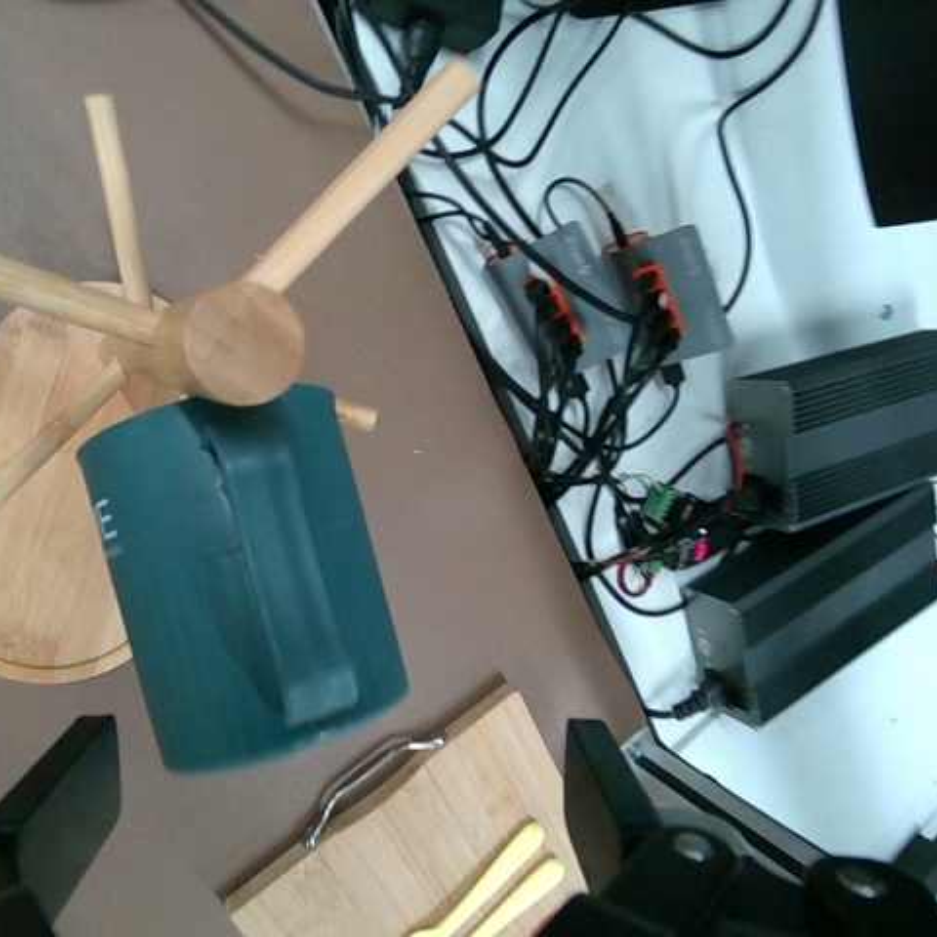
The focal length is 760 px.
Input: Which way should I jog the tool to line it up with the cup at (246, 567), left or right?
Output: Left, judging by the image.
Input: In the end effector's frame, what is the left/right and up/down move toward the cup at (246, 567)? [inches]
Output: It's 0.9 inches to the left and 1.5 inches up in the gripper's frame.
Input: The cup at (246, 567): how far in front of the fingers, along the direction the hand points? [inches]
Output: 0.8 inches.
